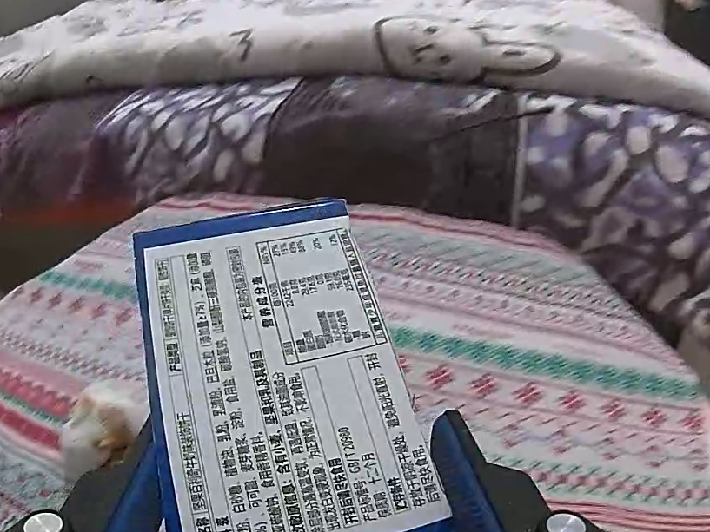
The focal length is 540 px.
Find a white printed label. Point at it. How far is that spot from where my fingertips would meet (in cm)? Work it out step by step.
Where the fingertips would meet: pixel (313, 439), depth ≈ 12.9 cm
White printed label: pixel (273, 383), depth ≈ 11.1 cm
Ahead = object depth - fingertip depth = 11.1 - 12.9 = -1.8 cm
Right of the fingertips ≈ -0.9 cm
Down from the fingertips ≈ -1.7 cm
Total distance = √(ahead² + right² + down²) = √((-1.8)² + (-0.9)² + (-1.7)²) = 2.6 cm
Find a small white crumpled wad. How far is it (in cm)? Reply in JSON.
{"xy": [96, 413], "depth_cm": 29.1}
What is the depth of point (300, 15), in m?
0.665
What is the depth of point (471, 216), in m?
0.494
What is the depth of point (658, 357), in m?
0.317
